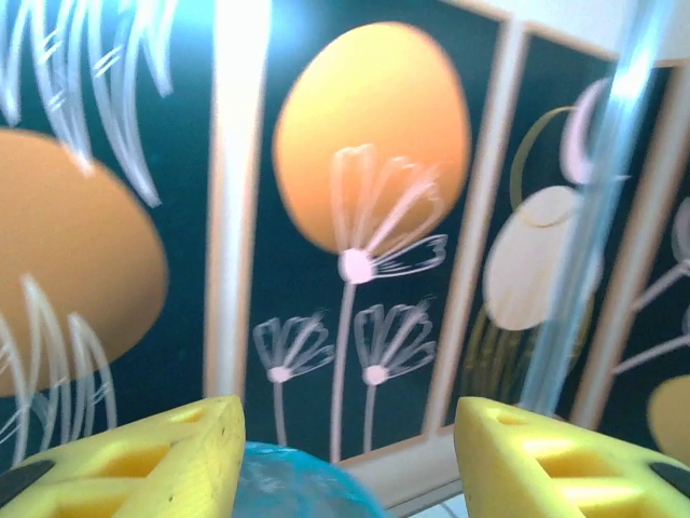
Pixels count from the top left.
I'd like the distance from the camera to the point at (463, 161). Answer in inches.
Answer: 22
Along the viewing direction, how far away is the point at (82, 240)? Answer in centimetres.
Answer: 37
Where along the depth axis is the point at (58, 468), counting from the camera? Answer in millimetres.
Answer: 62
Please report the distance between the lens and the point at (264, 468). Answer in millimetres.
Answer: 361
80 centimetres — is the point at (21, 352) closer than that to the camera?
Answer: yes
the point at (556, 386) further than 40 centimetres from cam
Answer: yes
